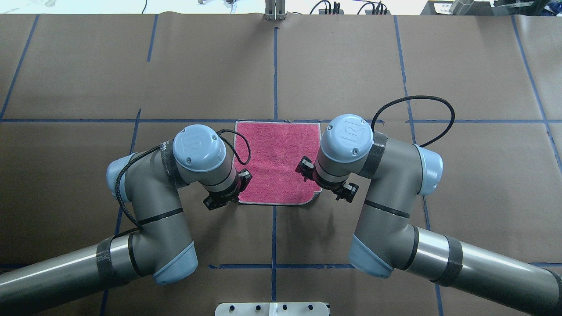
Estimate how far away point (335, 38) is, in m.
1.011
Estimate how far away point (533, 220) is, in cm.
80.0
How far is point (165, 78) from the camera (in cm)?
94.2
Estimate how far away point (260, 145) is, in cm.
86.6
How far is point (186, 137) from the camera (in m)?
0.488
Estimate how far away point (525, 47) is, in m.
1.001
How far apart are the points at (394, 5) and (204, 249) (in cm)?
112.7
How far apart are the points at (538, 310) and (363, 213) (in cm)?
28.6
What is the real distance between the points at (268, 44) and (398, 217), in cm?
72.5
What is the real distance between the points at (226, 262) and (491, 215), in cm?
69.4
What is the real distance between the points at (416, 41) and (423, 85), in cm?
16.7
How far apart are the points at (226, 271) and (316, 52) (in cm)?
70.0
